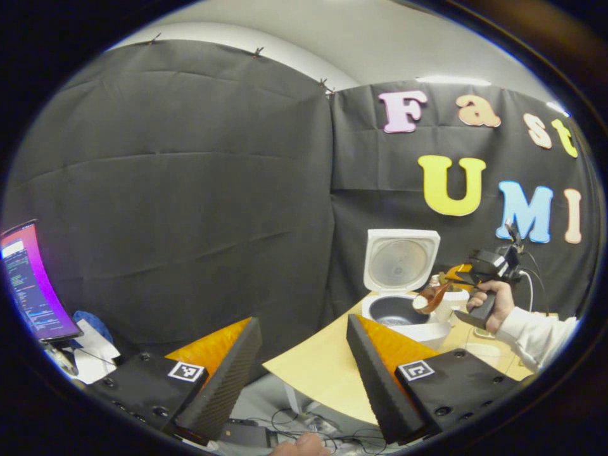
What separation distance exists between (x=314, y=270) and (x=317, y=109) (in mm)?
1201

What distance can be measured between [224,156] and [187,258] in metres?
0.475

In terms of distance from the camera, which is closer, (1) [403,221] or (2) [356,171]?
(1) [403,221]

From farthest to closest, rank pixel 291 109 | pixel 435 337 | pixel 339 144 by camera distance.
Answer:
pixel 339 144 > pixel 291 109 > pixel 435 337

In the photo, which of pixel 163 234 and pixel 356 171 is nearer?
pixel 163 234

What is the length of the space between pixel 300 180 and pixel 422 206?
26.97 inches

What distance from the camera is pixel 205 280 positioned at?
2.338 feet

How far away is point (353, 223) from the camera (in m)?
1.234

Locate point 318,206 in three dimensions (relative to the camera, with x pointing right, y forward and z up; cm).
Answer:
(8.5, 119.6, 14.8)

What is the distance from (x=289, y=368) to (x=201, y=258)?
0.555 m

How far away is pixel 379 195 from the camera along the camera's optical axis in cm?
110.9

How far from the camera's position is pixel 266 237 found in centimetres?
93.9

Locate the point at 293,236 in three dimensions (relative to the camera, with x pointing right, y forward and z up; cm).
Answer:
(-5.6, 106.8, -5.1)

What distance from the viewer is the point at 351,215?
1.240m

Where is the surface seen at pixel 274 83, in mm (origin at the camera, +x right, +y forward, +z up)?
(-161, 840, 909)

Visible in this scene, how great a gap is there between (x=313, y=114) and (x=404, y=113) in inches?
22.57

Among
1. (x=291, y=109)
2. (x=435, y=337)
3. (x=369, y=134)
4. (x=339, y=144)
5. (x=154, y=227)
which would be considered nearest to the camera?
(x=435, y=337)

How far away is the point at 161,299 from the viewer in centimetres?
56.9

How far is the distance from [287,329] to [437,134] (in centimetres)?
156.3

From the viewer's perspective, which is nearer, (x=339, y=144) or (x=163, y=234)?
(x=163, y=234)

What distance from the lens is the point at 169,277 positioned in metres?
0.598

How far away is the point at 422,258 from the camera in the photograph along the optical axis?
2.044 ft

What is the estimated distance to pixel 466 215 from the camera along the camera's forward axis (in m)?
0.785
